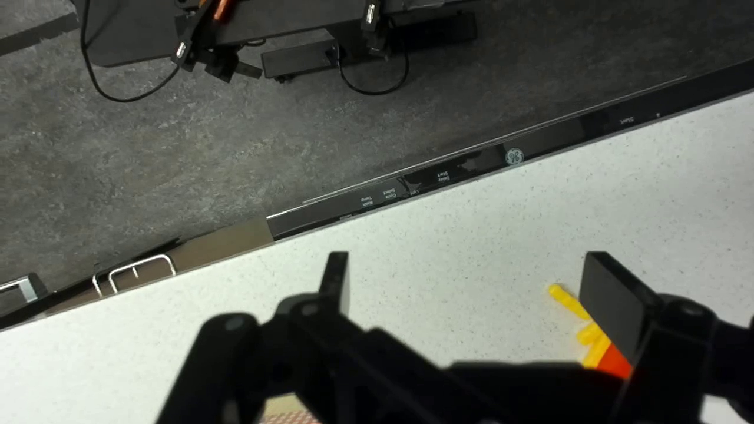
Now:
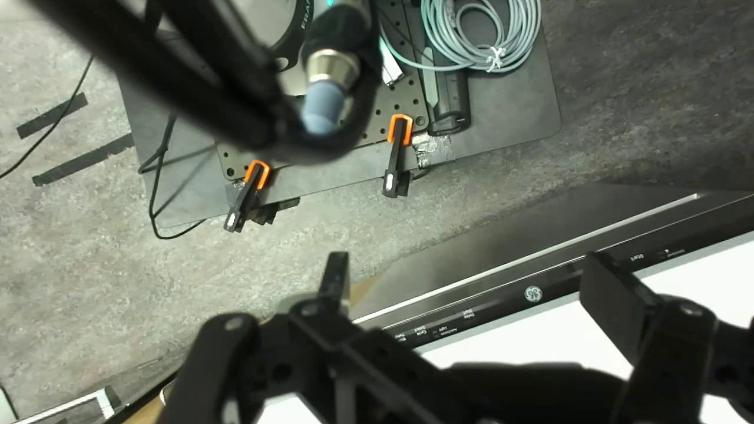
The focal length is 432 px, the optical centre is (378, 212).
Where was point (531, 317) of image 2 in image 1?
[512, 168]
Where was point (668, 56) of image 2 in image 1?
out of view
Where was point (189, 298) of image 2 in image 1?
[133, 207]
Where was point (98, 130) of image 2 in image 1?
[28, 8]
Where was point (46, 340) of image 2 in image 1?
out of view
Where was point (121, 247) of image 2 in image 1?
[55, 146]
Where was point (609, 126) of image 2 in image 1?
[587, 53]
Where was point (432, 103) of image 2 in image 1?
out of view
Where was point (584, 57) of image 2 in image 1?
out of view
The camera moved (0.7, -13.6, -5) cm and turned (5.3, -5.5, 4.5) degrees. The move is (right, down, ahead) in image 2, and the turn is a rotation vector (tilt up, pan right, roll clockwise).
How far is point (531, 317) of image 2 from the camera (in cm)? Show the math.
In image 1: (512, 168)
Lens distortion: small
Without the rotation = (512, 168) rotated by (-5.3, 5.5, -4.5) degrees = (555, 195)
Shift in y = 195 - 317 = -122 px
Pixels from centre = 195 - 212 = -17 px
Depth = (focal length * move down - pixels from centre * move ahead) / shift = (432 * (-13.6) - (-17) * (-5)) / (-122) = (-5875.2 - 85) / (-122) = -5960.2 / (-122) = 48.9 cm
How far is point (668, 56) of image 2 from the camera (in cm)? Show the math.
In image 1: out of view, so can't triangulate
Depth ≈ 119.7 cm
